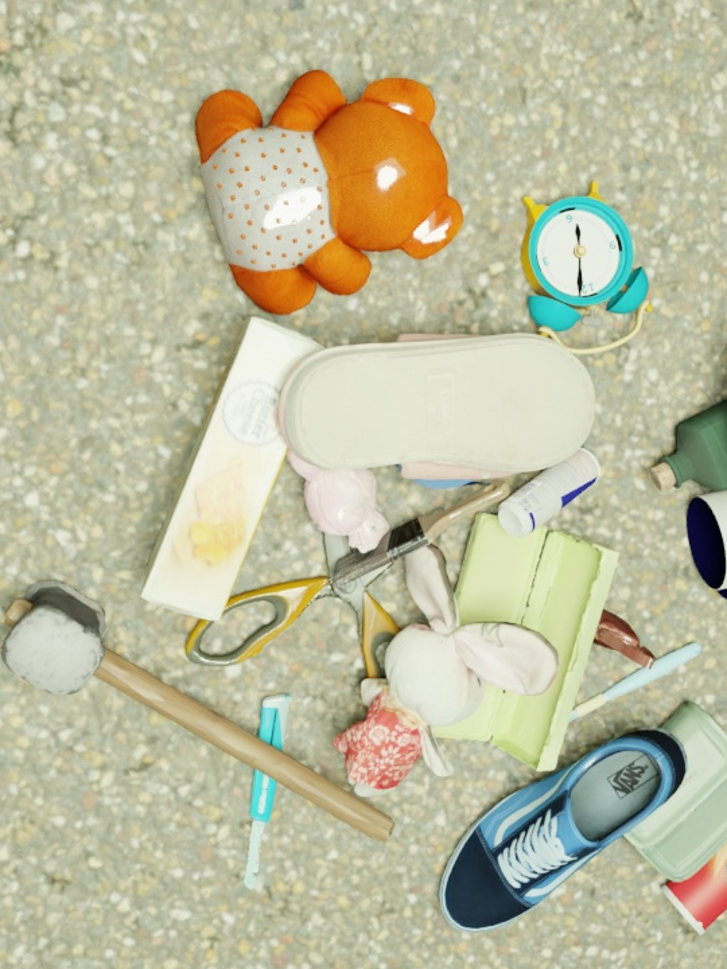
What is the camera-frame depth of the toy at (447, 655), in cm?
92.9
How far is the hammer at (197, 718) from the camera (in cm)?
91.0
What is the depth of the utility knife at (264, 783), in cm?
96.8
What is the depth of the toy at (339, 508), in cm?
91.7
